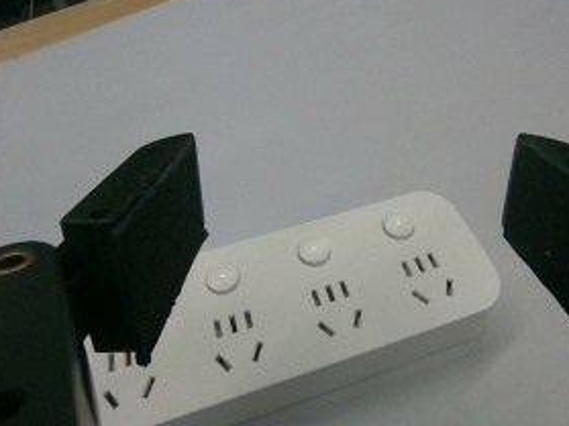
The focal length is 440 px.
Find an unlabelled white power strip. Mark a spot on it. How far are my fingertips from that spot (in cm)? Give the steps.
Where the fingertips would meet: pixel (344, 162), depth ≈ 10.8 cm
Unlabelled white power strip: pixel (321, 308), depth ≈ 18.6 cm
Forward = object depth − fingertip depth = 18.6 − 10.8 = 7.8 cm
Right of the fingertips ≈ -0.6 cm
Down from the fingertips ≈ 5.8 cm
Total distance = √(forward² + right² + down²) = √(7.8² + (-0.6)² + 5.8²) = 9.7 cm
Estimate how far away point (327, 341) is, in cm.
17.7
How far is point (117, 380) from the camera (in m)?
0.17
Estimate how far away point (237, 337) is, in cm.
17.8
